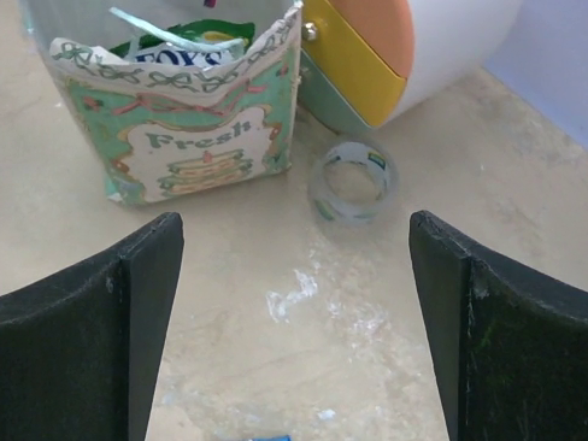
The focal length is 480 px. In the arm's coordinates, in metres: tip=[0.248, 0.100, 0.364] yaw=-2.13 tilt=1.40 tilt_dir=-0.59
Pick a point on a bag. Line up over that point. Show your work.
Bag: pixel (197, 133)
Going straight down, the gripper lands at: (242, 360)
Offset right in the picture ~ -0.052 m
Offset up in the picture ~ 0.146 m
Picture right, in the arm's axes = (cos(yaw), sin(yaw)) = (cos(-2.13), sin(-2.13)) = (-0.531, -0.848)
Picture up, in the arm's axes = (-sin(yaw), cos(yaw)) = (0.848, -0.531)
Move = offset right * picture right + offset up * picture up = -0.052 * (-0.531, -0.848) + 0.146 * (0.848, -0.531) = (0.151, -0.033) m
Target = tip + move = (0.248, 0.100) + (0.151, -0.033) = (0.399, 0.067) m
Length of the move = sqrt(0.151**2 + (-0.033)**2) = 0.155 m
Lined up before moving (within 0.02 m)? 0.155 >= 0.02, so no
